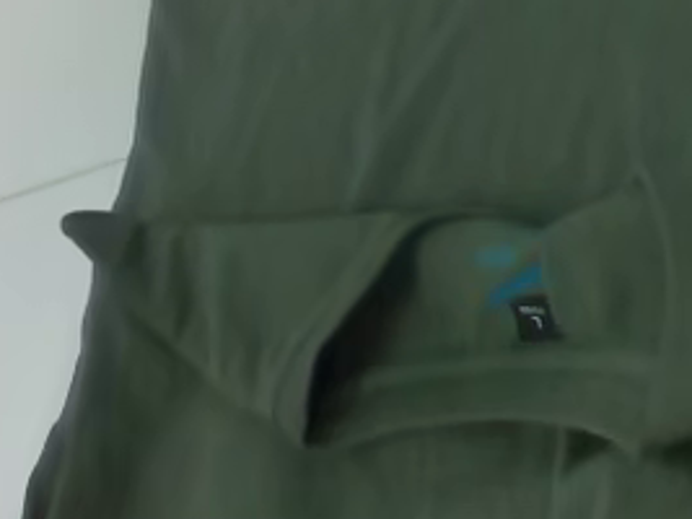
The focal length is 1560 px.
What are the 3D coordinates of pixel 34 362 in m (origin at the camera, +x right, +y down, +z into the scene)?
(-0.132, 0.044, 0.683)

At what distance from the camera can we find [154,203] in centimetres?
65.1

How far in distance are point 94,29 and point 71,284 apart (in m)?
0.14

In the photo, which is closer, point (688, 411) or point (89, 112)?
point (688, 411)

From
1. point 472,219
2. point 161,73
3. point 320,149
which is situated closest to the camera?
point 472,219

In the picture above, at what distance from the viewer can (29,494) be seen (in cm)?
62.4

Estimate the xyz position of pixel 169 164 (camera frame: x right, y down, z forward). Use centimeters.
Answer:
(-7.2, -3.9, 65.1)

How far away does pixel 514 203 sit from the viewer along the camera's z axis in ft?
1.61

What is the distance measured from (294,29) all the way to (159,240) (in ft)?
0.32

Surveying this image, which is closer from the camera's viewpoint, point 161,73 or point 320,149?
point 320,149

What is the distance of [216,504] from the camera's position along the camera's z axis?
21.16 inches

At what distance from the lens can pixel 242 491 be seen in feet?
1.73

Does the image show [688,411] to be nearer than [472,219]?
Yes

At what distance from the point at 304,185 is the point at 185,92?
11.4cm

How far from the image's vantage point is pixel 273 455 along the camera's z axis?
524 mm

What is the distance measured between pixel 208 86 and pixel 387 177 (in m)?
0.14

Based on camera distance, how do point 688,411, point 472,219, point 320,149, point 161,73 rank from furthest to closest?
point 161,73 → point 320,149 → point 472,219 → point 688,411

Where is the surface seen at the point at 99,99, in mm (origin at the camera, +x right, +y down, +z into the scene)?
(-112, -73, 734)

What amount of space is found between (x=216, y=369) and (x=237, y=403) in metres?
0.02

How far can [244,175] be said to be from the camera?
0.61m

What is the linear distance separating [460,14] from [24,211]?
0.28 metres

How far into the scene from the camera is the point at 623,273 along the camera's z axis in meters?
0.42

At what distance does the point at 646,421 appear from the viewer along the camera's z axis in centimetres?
39.8
